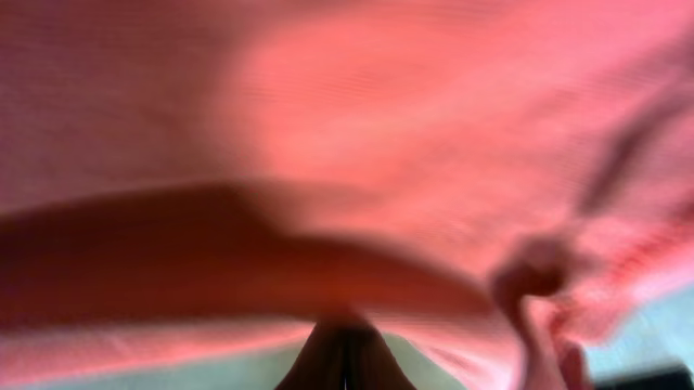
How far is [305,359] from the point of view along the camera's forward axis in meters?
0.064

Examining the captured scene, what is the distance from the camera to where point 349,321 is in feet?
0.270

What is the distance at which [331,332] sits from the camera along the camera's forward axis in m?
0.075
